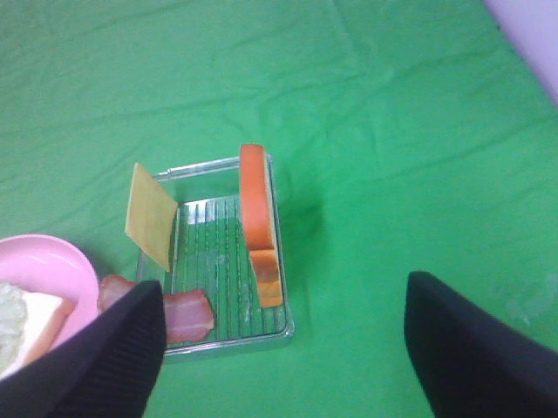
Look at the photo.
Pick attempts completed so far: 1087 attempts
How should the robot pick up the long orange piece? Grip it gently across its narrow sides and lift it straight up so it doesn't knock the other things in the holder.
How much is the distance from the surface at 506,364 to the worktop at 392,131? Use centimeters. 45.7
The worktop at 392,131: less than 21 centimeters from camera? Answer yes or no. No.
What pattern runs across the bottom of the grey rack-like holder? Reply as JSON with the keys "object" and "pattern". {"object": "grey rack-like holder", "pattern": "parallel lines"}
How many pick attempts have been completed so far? 1087 attempts
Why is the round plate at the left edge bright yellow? The round plate at the left edge is actually pink, not yellow.
